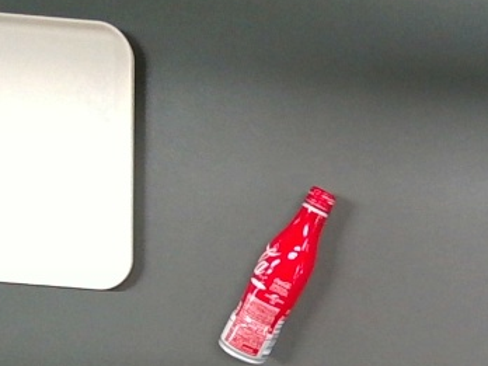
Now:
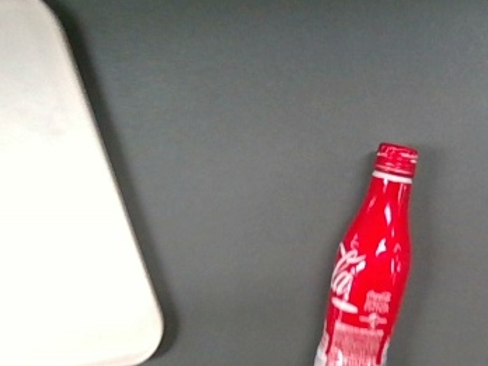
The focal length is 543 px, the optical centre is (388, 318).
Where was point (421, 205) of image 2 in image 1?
[332, 237]
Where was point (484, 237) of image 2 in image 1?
[371, 270]
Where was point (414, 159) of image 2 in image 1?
[331, 202]
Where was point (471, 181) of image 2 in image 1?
[371, 230]
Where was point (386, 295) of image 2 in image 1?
[287, 284]
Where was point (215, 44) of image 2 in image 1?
[228, 96]
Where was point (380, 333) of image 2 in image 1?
[277, 309]
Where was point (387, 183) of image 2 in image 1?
[310, 212]
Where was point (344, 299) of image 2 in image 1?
[259, 279]
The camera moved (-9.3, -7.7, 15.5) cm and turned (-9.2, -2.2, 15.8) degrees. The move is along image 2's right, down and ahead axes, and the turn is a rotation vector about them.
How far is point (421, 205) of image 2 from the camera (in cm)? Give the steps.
Same point in image 1: (332, 237)
Lens distortion: small
Without the rotation = (332, 237) rotated by (9.2, 2.2, -15.8) degrees = (318, 163)
Shift in x = 318 - 421 = -103 px
Pixels from centre = 318 - 388 = -70 px
Depth = (focal length * move right - pixels from centre * move ahead) / shift = (543 * (-9.3) - (-70) * 15.5) / (-103) = (-5049.9 - (-1085)) / (-103) = -3964.9 / (-103) = 38.5 cm
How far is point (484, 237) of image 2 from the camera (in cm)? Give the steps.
Same point in image 1: (371, 270)
Lens distortion: small
Without the rotation = (371, 270) rotated by (9.2, 2.2, -15.8) degrees = (367, 185)
Shift in x = 367 - 484 = -117 px
Pixels from centre = 367 - 388 = -21 px
Depth = (focal length * move right - pixels from centre * move ahead) / shift = (543 * (-9.3) - (-21) * 15.5) / (-117) = (-5049.9 - (-325.5)) / (-117) = -4724.4 / (-117) = 40.4 cm
